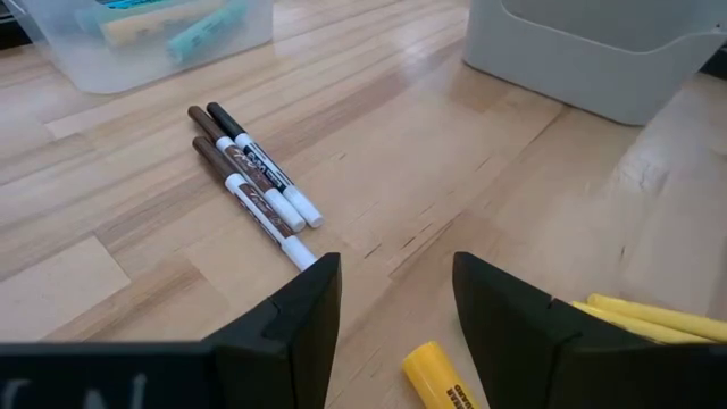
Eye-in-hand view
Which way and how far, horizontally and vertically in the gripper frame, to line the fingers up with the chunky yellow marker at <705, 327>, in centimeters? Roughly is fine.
Move 16 cm right and 6 cm down.
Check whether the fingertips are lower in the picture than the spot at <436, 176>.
Yes.
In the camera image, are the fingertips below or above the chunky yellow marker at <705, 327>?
In the camera image, the fingertips are above the chunky yellow marker at <705, 327>.
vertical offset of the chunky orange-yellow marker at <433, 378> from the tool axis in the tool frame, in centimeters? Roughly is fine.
Shift 6 cm down.
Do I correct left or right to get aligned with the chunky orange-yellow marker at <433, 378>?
Going by the photo, right.
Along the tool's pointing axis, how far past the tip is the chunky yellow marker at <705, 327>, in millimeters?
Around 53 mm forward.
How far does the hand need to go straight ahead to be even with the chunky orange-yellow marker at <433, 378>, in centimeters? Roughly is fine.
2 cm in the pointing direction.
